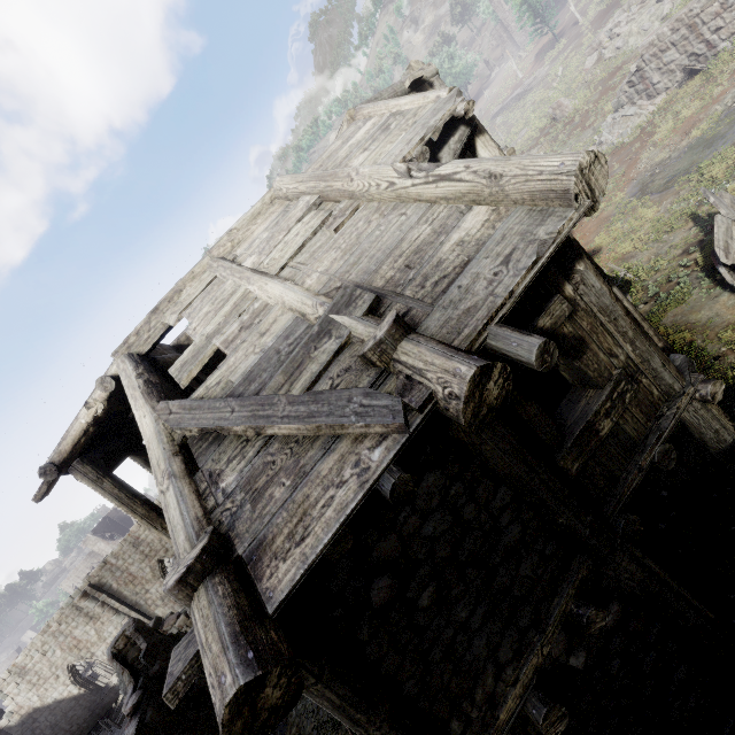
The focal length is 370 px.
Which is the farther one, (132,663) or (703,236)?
(132,663)

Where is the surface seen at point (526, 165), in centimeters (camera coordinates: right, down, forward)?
(151, -191, 348)

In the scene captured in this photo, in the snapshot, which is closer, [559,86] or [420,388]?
[420,388]

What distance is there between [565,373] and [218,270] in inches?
232

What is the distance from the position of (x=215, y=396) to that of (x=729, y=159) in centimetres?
1559

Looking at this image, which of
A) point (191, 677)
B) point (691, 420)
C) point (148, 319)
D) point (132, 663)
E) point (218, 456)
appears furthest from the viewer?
point (132, 663)

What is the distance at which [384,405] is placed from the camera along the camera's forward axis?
3021 mm

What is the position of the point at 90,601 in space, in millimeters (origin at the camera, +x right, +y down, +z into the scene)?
(-17936, 15113, 23766)

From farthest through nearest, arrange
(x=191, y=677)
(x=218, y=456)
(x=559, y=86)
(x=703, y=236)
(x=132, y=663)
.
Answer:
(x=559, y=86) → (x=132, y=663) → (x=703, y=236) → (x=218, y=456) → (x=191, y=677)

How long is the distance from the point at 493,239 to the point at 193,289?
5657 mm

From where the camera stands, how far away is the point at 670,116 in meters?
15.4

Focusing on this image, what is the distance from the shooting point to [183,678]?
111 inches

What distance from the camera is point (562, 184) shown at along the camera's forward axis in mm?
3234

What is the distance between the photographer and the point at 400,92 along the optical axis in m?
8.38

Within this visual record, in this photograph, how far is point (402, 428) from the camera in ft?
9.22

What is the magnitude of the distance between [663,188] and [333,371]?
51.1 feet

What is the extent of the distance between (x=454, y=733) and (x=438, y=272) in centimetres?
450

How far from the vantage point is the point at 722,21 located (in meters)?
14.0

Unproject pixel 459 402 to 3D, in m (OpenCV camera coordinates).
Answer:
(0.67, 0.26, 2.68)

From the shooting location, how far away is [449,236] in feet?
13.1

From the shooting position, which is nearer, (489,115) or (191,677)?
(191,677)

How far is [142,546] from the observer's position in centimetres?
2500

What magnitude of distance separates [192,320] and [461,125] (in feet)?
18.4
